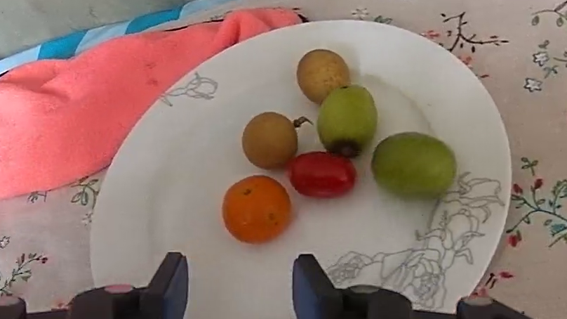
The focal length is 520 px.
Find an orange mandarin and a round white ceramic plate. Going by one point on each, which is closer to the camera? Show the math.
Orange mandarin: at (257, 208), depth ~ 22.3 cm
Round white ceramic plate: at (171, 232), depth ~ 26.2 cm
Compare the depths: 22.3 < 26.2
Answer: orange mandarin
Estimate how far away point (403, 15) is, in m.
0.299
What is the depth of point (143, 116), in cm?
31.1
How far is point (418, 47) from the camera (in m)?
0.256
